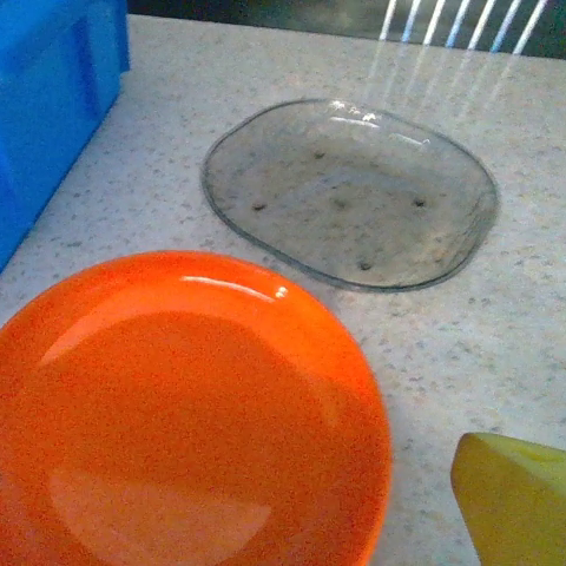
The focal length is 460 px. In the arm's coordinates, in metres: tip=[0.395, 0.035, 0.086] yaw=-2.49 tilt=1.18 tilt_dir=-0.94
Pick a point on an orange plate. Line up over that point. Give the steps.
Orange plate: at (173, 413)
Where the gripper would land: (213, 542)
Gap right in the image ≈ -0.015 m
Gap up in the image ≈ 0.045 m
Image right, in the arm's axes = (cos(yaw), sin(yaw)) = (cos(-2.49), sin(-2.49)) = (-0.795, -0.606)
Image up, in the arm's axes = (-sin(yaw), cos(yaw)) = (0.606, -0.795)
Move = gap right · image right + gap up · image up = -0.015 · (-0.795, -0.606) + 0.045 · (0.606, -0.795) = (0.039, -0.027) m
Goal = tip + move = (0.395, 0.035) + (0.039, -0.027) = (0.434, 0.008) m
Length of the move = √(0.039² + (-0.027)²) = 0.047 m
Lined up already (within 0.02 m)? 0.047 ≥ 0.02, so no
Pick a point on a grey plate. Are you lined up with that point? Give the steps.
Grey plate: at (350, 192)
Where the gripper would land: (213, 542)
Gap right in the image ≈ 0.079 m
Gap up in the image ≈ 0.180 m
Image right, in the arm's axes = (cos(yaw), sin(yaw)) = (cos(-2.49), sin(-2.49)) = (-0.795, -0.606)
Image up, in the arm's axes = (-sin(yaw), cos(yaw)) = (0.606, -0.795)
Move = gap right · image right + gap up · image up = 0.079 · (-0.795, -0.606) + 0.180 · (0.606, -0.795) = (0.046, -0.191) m
Goal = tip + move = (0.395, 0.035) + (0.046, -0.191) = (0.441, -0.156) m
Length of the move = √(0.046² + (-0.191)²) = 0.196 m
Lined up (within 0.02 m)? 0.196 ≥ 0.02, so no
